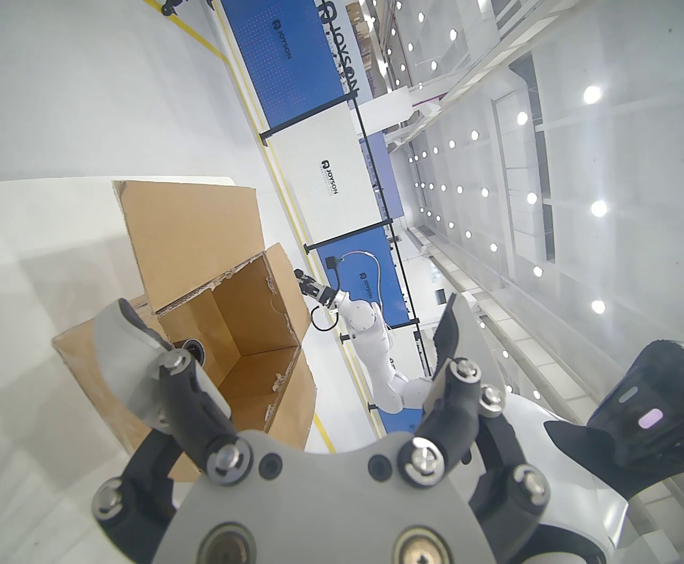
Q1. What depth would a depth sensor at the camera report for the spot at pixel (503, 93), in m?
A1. 4.72

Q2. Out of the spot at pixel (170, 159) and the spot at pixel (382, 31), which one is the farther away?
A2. spot at pixel (382, 31)

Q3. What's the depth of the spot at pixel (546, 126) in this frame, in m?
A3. 4.15

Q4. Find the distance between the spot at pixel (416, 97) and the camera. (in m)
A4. 5.37

